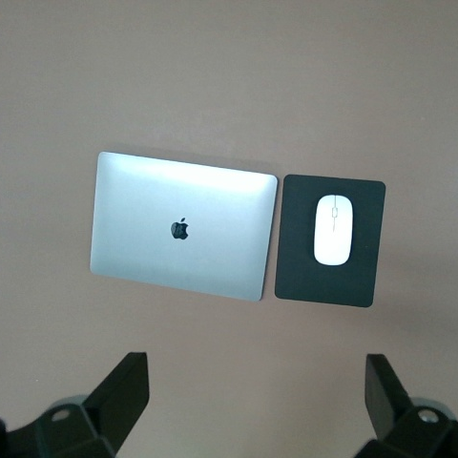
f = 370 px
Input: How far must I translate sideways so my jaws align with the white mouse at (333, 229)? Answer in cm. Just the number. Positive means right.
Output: 9.4
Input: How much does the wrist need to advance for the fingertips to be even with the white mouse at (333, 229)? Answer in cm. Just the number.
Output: 42.5
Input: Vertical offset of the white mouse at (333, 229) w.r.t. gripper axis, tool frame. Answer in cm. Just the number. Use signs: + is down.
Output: -3.1
